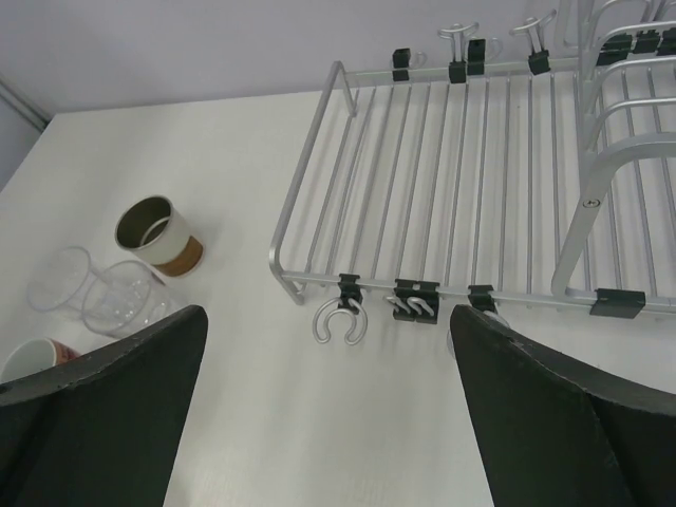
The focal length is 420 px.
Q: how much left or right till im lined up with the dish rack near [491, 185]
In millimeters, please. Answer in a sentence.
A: For the fingers to line up with the dish rack, the hand should shift 182 mm to the right.
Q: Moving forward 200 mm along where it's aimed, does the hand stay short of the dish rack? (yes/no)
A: yes
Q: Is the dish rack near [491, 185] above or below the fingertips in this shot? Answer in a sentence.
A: The dish rack near [491, 185] appears above the fingertips in the shot.
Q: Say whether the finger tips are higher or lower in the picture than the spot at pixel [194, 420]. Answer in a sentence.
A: In the picture, the finger tips appear higher than the spot at pixel [194, 420].
